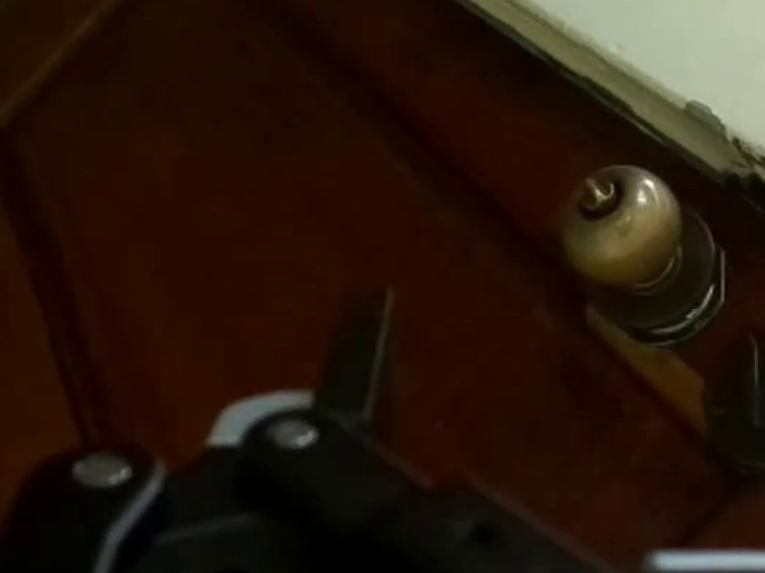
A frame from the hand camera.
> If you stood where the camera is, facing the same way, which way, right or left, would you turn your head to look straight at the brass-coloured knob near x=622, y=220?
right
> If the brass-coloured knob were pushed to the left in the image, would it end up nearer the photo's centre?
yes
